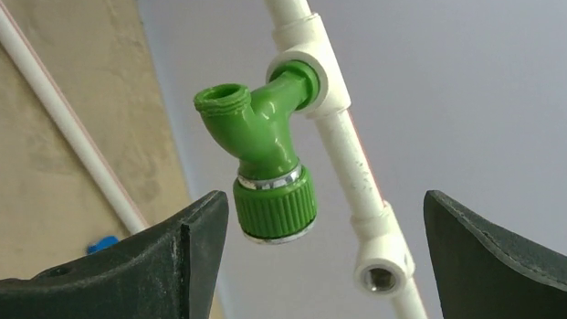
finger-to-small bright green plastic faucet @ (246, 116) gap = 4.2 cm
